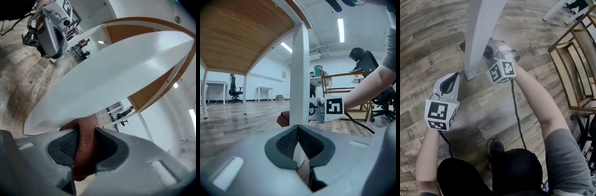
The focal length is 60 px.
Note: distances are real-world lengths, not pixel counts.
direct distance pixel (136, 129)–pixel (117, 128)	100 centimeters
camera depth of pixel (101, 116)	138 centimeters
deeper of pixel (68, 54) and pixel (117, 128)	pixel (117, 128)
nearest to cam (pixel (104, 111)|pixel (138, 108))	pixel (138, 108)
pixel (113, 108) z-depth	334 centimeters
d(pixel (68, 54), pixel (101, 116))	222 centimeters
